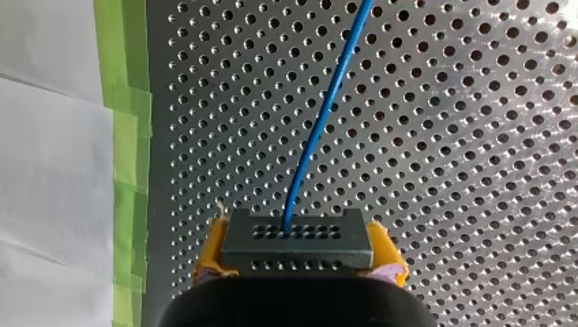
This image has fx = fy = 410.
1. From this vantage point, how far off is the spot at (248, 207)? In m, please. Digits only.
0.421
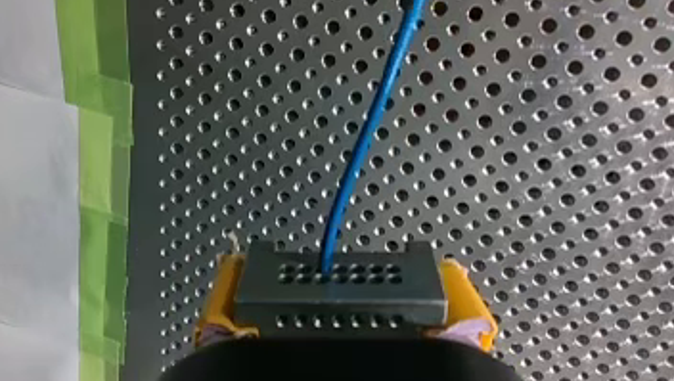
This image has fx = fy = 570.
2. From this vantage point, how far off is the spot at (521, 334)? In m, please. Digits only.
0.409
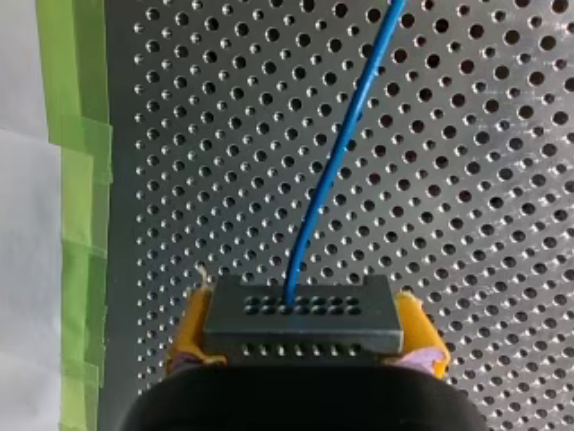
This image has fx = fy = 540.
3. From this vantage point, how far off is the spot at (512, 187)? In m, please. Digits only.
0.346
